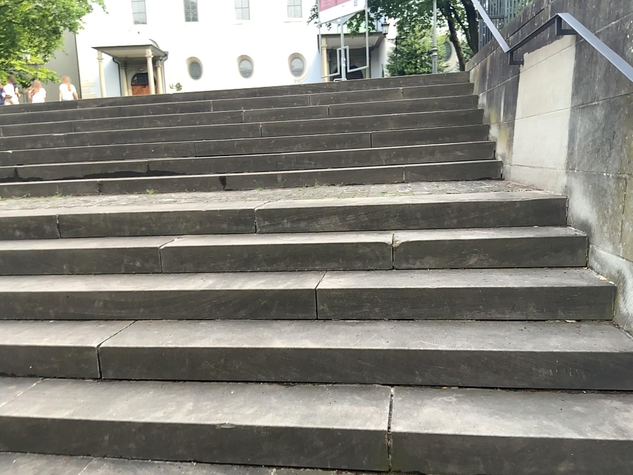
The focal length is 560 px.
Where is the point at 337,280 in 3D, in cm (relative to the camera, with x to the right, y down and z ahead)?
(10, 20, 264)

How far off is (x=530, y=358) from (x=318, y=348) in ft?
2.50

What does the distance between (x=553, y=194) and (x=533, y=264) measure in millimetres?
510

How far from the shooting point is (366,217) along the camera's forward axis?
303 cm

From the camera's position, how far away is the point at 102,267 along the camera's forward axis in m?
2.99

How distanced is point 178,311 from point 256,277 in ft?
1.38

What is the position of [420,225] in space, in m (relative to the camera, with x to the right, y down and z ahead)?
(0.54, -0.06, 2.88)

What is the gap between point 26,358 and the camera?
2.36 metres

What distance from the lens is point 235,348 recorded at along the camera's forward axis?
2171mm

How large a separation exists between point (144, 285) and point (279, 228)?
796 mm

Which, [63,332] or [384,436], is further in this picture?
[63,332]

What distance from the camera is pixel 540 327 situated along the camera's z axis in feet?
7.07

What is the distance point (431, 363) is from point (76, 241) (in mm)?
2225

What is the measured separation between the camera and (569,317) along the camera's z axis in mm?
2229

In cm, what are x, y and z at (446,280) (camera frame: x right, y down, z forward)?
(59, 20, 253)

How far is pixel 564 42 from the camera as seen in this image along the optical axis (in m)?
2.85

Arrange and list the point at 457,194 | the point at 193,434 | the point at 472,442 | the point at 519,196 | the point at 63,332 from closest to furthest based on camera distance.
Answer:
1. the point at 472,442
2. the point at 193,434
3. the point at 63,332
4. the point at 519,196
5. the point at 457,194

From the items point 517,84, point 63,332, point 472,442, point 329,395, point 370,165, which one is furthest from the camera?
point 370,165

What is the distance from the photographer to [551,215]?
2742 millimetres

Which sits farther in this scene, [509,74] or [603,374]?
[509,74]

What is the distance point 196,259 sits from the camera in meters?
2.96

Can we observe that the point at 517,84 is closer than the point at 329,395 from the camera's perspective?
No

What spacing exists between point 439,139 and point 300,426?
3434 mm
